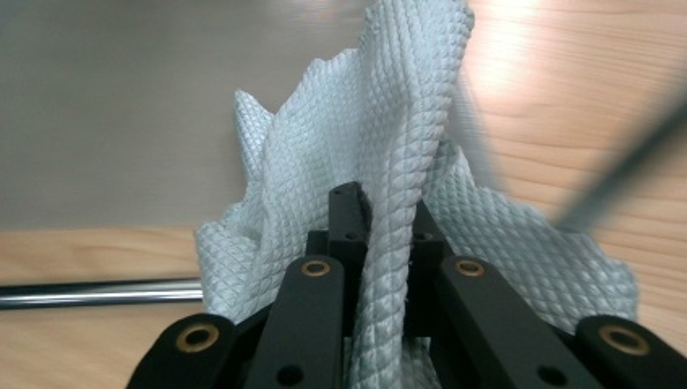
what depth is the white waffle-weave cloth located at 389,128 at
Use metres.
About 0.092 metres.
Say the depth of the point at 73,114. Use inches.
6.2 inches, roughly.
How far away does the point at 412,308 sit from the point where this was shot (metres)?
I'd estimate 0.077 metres.
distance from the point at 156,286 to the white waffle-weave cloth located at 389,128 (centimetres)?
About 9.1 centimetres.
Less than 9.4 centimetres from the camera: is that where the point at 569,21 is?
Nope.
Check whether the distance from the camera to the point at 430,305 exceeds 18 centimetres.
Nope.
